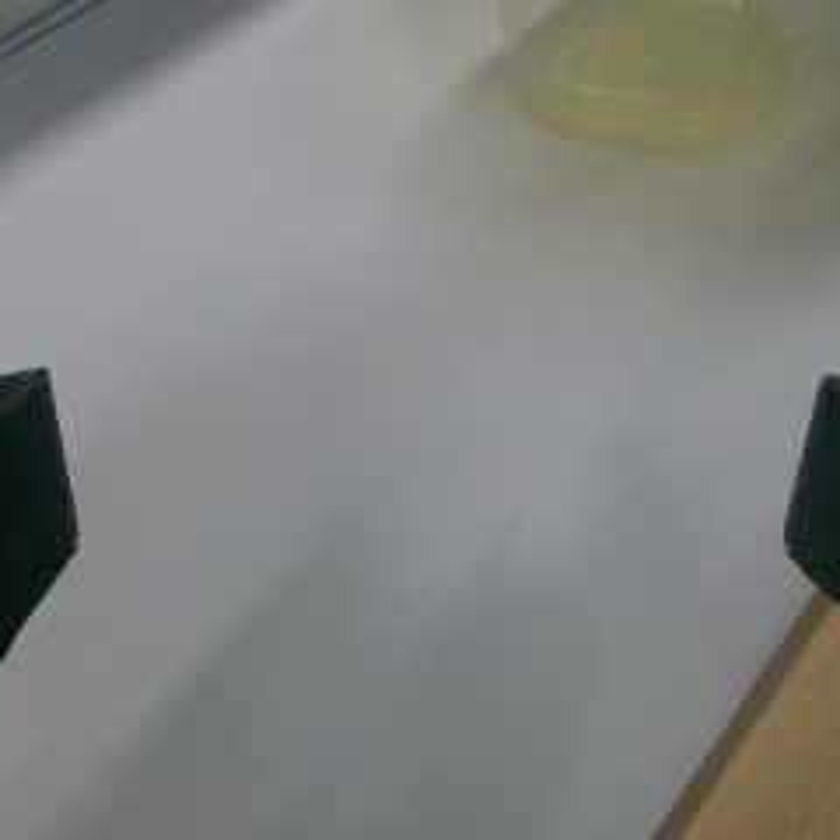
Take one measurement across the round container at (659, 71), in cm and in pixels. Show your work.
Real span ≈ 6.9 cm
Edge pixels: (519, 78), (789, 78)
Span in pixels = 789 - 519 = 270 px
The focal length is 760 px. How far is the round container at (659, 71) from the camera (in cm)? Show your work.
Distance from the camera = focal length × real span / span in pixels = 760 × 6.9 / 270 = 19.4 cm
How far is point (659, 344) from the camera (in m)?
0.15
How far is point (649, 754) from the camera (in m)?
0.11
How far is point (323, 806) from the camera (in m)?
0.11
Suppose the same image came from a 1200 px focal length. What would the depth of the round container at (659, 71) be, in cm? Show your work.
Distance from the camera = focal length × real span / span in pixels = 1200 × 6.9 / 270 = 30.7 cm
